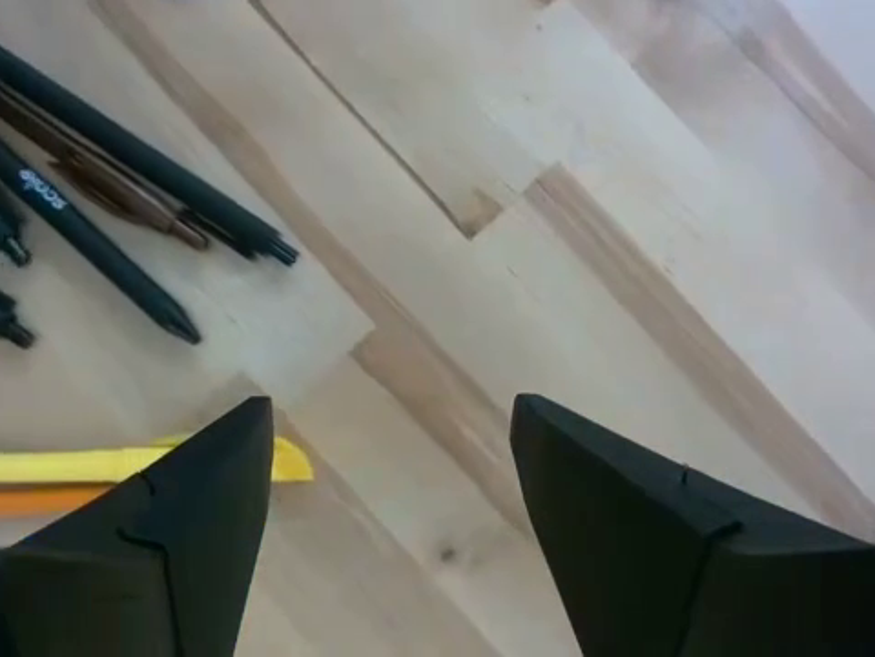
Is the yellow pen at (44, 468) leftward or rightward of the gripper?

Should be left.

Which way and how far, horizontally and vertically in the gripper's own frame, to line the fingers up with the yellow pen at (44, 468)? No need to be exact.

It's 11 centimeters to the left and 5 centimeters down in the gripper's frame.

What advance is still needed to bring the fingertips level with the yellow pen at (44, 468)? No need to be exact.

Approximately 7 centimeters.

